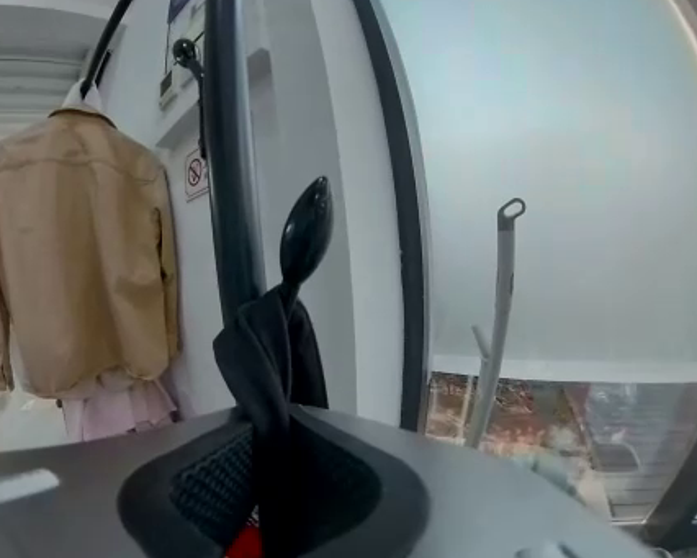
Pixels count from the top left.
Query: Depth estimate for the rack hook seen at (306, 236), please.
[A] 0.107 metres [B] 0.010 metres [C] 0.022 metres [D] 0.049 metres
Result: [A] 0.107 metres
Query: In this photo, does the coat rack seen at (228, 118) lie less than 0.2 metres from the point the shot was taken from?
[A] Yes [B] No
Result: [A] Yes
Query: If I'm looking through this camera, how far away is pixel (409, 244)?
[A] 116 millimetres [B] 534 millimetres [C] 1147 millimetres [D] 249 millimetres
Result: [B] 534 millimetres
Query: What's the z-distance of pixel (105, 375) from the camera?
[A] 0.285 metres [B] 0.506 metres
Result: [B] 0.506 metres
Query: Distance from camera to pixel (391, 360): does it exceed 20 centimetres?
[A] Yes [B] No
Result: [A] Yes
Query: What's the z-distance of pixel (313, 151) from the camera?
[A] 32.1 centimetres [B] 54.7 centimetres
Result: [A] 32.1 centimetres
